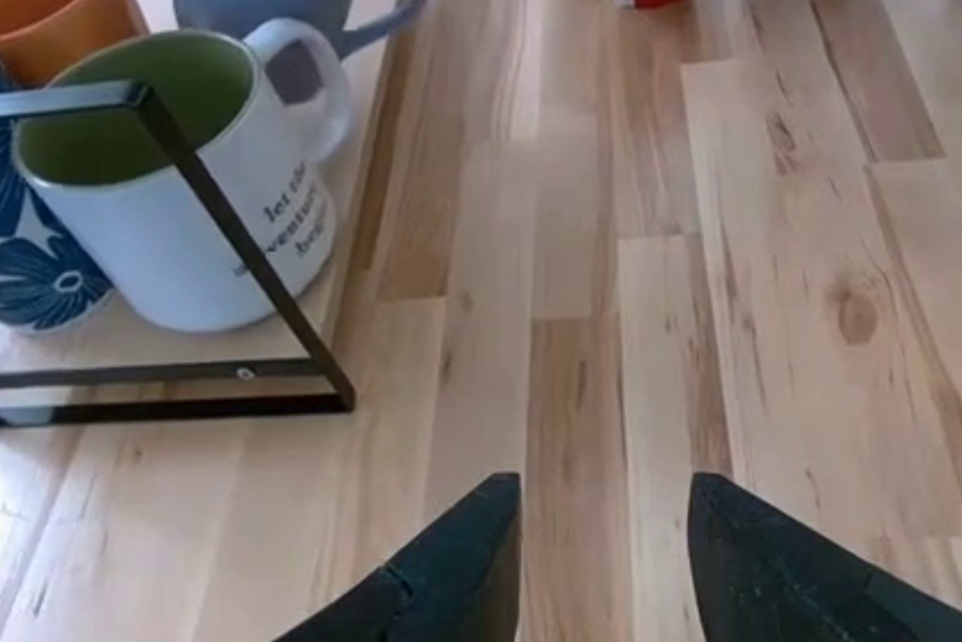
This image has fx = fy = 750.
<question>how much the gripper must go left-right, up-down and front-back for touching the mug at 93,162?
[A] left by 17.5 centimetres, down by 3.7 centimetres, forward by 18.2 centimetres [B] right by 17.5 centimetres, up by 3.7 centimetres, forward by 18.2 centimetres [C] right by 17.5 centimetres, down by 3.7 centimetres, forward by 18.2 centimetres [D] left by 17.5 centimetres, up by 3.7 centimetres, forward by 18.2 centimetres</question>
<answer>[D] left by 17.5 centimetres, up by 3.7 centimetres, forward by 18.2 centimetres</answer>
